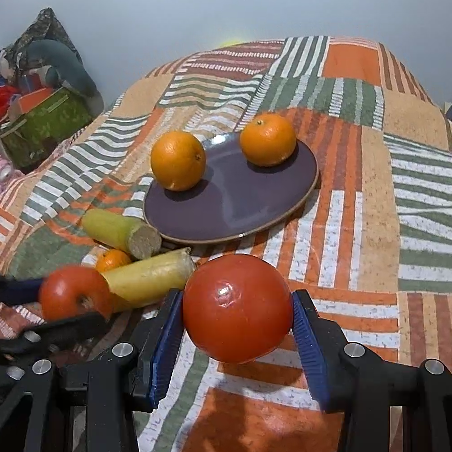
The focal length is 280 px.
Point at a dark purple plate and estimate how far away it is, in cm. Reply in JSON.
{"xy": [237, 200], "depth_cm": 28.9}
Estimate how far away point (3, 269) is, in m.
0.277
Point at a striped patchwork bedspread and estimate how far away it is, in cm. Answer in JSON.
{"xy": [402, 246], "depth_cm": 19.9}
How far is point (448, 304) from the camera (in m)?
0.161
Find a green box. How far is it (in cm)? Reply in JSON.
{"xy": [31, 137], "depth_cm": 116.8}
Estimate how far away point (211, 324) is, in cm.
10.0
